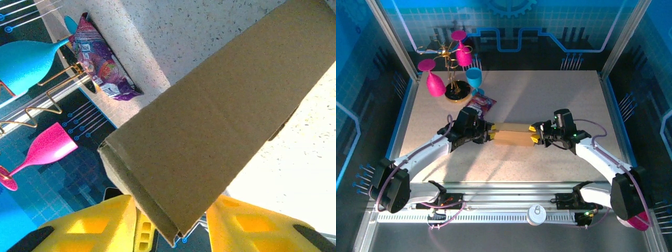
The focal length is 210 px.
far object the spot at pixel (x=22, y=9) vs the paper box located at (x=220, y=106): spot at pixel (x=22, y=9)
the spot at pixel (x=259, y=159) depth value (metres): 0.249
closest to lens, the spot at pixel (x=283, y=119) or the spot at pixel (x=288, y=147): spot at pixel (x=283, y=119)
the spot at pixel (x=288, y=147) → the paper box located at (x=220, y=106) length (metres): 0.155
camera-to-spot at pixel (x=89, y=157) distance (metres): 0.776
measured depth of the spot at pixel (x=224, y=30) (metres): 0.170
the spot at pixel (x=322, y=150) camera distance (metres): 0.175
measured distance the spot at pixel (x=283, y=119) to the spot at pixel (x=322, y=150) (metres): 0.122
